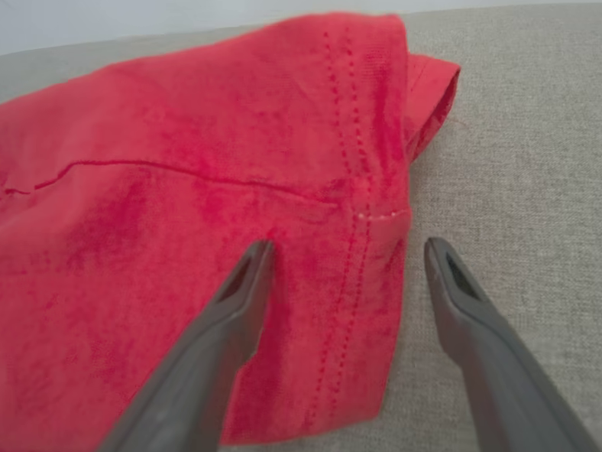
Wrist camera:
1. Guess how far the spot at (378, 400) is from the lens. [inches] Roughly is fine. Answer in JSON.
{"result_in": 4}
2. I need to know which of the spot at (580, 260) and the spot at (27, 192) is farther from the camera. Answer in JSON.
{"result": "spot at (27, 192)"}
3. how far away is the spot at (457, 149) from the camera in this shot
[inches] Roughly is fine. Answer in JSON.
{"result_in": 7}
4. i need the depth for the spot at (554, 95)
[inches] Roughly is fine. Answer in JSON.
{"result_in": 7}
